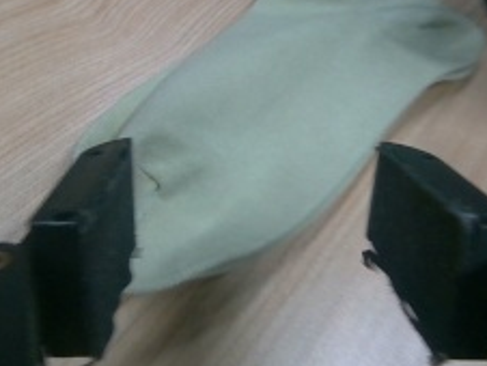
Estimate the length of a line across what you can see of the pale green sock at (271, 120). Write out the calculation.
Physical size ≈ 7.3 cm
Edges: (203, 49), (340, 192)
Size in pixels = √((340 − 203)² + (192 − 49)²) = 198 px
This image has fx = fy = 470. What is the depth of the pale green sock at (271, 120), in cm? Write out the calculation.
Distance from the camera = focal length × physical size ÷ size in pixels = 470 × 7.3 ÷ 198 = 17.3 cm
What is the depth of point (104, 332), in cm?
8.0
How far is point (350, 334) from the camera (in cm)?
14.2
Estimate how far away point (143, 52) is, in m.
0.18
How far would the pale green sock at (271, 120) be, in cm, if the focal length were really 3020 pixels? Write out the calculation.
Distance from the camera = focal length × physical size ÷ size in pixels = 3020 × 7.3 ÷ 198 = 111.3 cm
